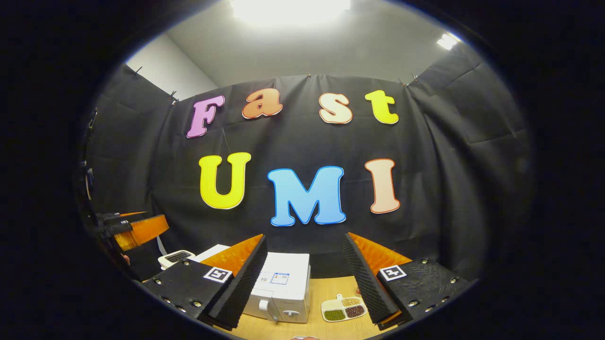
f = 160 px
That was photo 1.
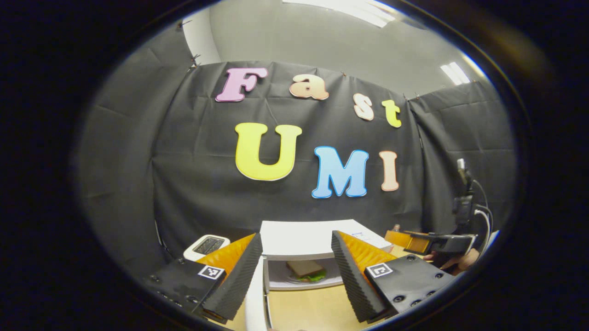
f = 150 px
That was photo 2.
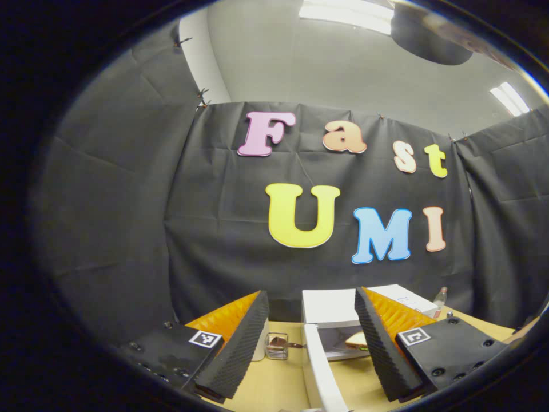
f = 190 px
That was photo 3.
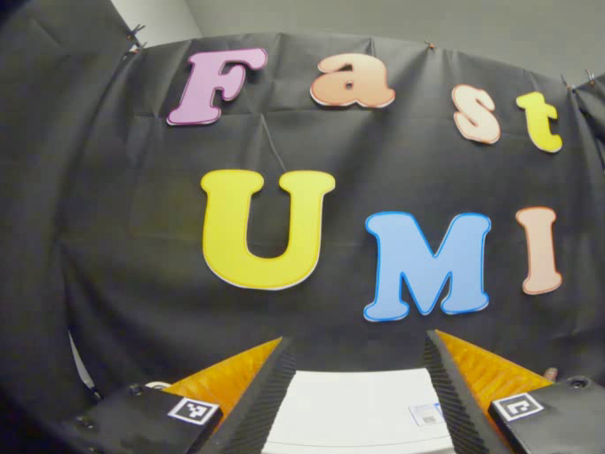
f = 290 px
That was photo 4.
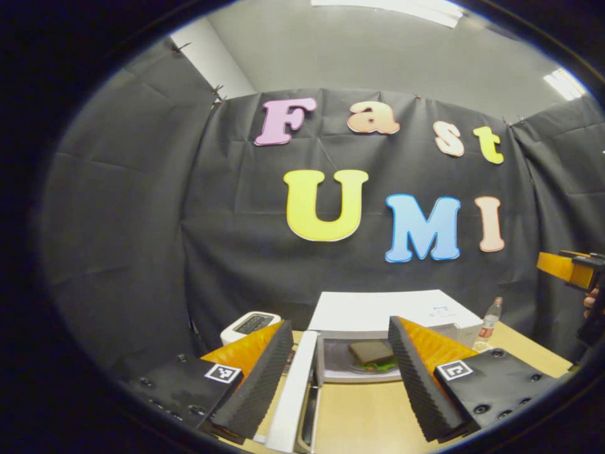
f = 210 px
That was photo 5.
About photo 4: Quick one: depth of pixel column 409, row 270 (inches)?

26.3

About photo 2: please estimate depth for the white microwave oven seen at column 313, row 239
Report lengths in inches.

16.5

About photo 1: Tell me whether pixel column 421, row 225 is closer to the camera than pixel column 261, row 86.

yes

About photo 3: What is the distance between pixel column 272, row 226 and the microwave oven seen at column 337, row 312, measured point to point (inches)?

19.2

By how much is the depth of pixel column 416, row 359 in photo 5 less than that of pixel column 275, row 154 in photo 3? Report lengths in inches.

33.4

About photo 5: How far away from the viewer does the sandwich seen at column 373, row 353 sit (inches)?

18.6

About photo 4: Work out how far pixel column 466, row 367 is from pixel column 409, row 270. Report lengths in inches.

24.2

